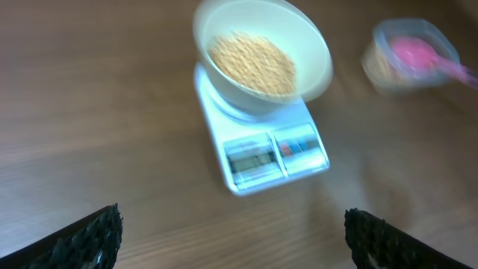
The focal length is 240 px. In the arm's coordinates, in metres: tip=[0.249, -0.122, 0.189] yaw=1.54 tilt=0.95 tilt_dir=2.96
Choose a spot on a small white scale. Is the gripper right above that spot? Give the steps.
Small white scale: at (271, 153)
Going straight down, the gripper lands at: (198, 245)
Error right in the picture ≈ 0.084 m
Error up in the picture ≈ 0.113 m
Picture right, in the arm's axes = (cos(yaw), sin(yaw)) = (cos(1.54), sin(1.54)) = (0.031, 1.000)
Picture up, in the arm's axes = (-sin(yaw), cos(yaw)) = (-1.000, 0.031)
Move = error right × picture right + error up × picture up = 0.084 × (0.031, 1.000) + 0.113 × (-1.000, 0.031) = (-0.110, 0.088) m
Goal = tip + move = (0.249, -0.122) + (-0.110, 0.088) = (0.139, -0.034) m
Distance to move = √((-0.110)² + 0.088²) = 0.141 m
Lined up (within 0.02 m)? 0.141 ≥ 0.02, so no
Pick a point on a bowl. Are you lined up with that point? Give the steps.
Bowl: at (269, 19)
Going straight down, the gripper lands at: (198, 245)
Error right in the picture ≈ 0.068 m
Error up in the picture ≈ 0.292 m
Picture right, in the arm's axes = (cos(yaw), sin(yaw)) = (cos(1.54), sin(1.54)) = (0.031, 1.000)
Picture up, in the arm's axes = (-sin(yaw), cos(yaw)) = (-1.000, 0.031)
Move = error right × picture right + error up × picture up = 0.068 × (0.031, 1.000) + 0.292 × (-1.000, 0.031) = (-0.290, 0.077) m
Goal = tip + move = (0.249, -0.122) + (-0.290, 0.077) = (-0.041, -0.045) m
Distance to move = √((-0.290)² + 0.077²) = 0.300 m
Lined up (within 0.02 m)? 0.300 ≥ 0.02, so no
